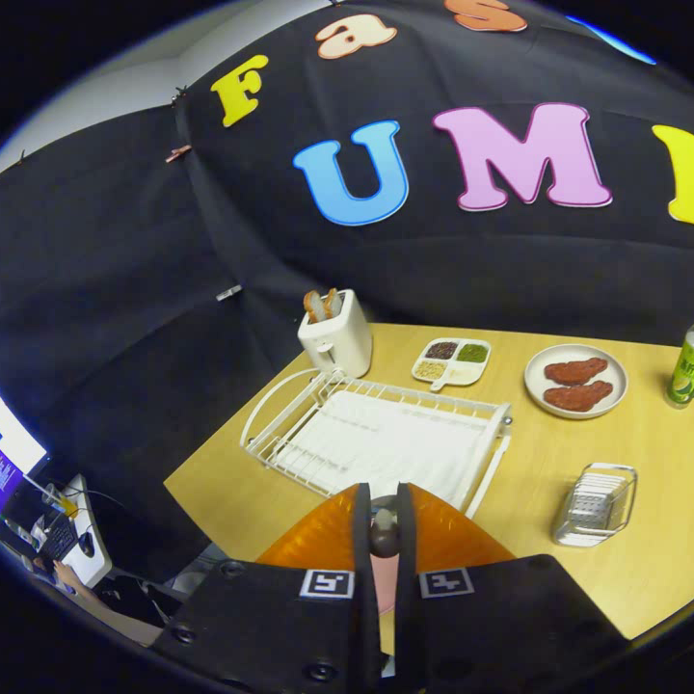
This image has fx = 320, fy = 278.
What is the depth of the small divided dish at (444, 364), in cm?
69.1
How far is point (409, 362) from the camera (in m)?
0.732
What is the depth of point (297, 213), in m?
0.837
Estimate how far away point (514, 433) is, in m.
0.475
